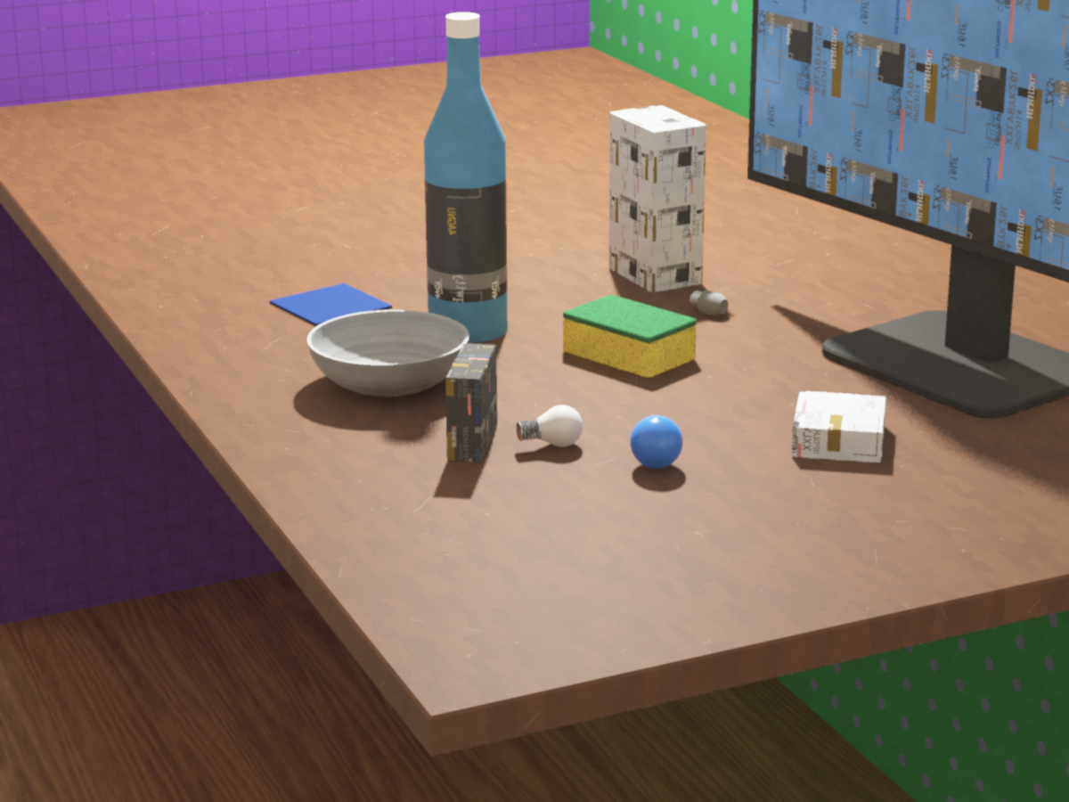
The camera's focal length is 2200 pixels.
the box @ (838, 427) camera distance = 1.8 meters
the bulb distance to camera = 1.8 meters
